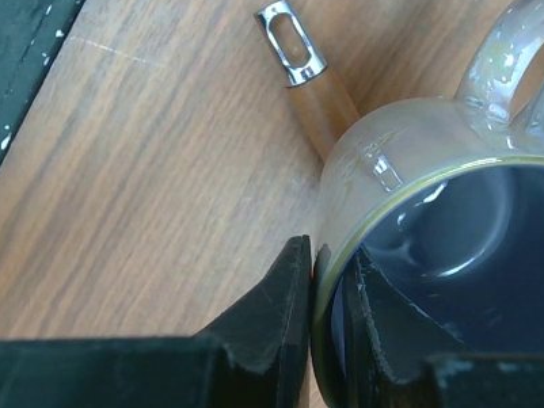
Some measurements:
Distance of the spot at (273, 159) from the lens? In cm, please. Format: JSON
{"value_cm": 27}

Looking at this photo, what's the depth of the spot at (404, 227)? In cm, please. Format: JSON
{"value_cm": 19}

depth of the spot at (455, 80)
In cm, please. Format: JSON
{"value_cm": 26}

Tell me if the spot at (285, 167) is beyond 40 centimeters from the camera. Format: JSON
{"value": false}

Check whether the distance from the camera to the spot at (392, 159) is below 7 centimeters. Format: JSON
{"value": false}

